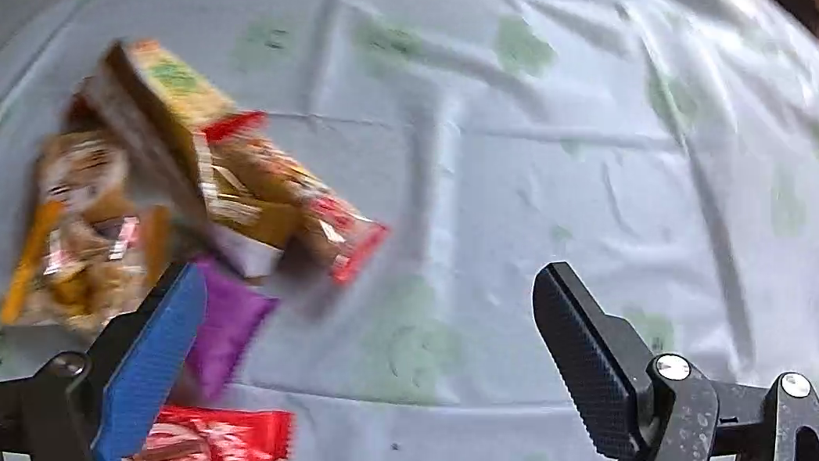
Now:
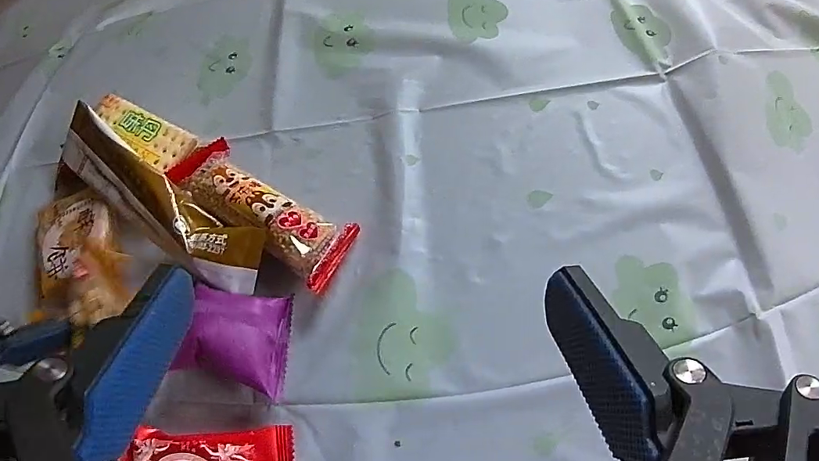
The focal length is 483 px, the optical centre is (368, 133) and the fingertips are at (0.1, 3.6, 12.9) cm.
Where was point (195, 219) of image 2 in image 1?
[221, 184]
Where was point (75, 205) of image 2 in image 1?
[88, 143]
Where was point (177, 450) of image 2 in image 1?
[164, 421]
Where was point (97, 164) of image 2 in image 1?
[122, 106]
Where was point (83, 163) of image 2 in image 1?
[106, 101]
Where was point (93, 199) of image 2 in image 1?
[110, 140]
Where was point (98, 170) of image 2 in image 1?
[123, 112]
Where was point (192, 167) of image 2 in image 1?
[225, 131]
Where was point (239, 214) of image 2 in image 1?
[269, 189]
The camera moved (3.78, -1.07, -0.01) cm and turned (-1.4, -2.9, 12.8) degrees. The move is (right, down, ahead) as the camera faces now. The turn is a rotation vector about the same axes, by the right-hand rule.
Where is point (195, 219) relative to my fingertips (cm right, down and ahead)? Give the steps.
Same point in image 1: (221, 184)
Lens distortion: too large to triangulate
Depth by eye ≈ 24.7 cm
Right of the camera ≈ -9.3 cm
Down from the camera ≈ 4.7 cm
Offset = (right, down, depth) − fingertips = (-9.3, 4.7, 24.7) − (0.1, 3.6, 12.9) = (-9.4, 1.1, 11.8) cm
Is that point where the fingertips would close? no
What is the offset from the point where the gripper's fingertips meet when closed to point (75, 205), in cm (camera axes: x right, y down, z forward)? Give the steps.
Same point in image 1: (88, 143)
Lens distortion: too large to triangulate
Depth by eye ≈ 27.6 cm
Right of the camera ≈ -19.5 cm
Down from the camera ≈ 4.8 cm
Offset = (right, down, depth) − fingertips = (-19.5, 4.8, 27.6) − (0.1, 3.6, 12.9) = (-19.6, 1.2, 14.7) cm
Is that point where the fingertips would close? no
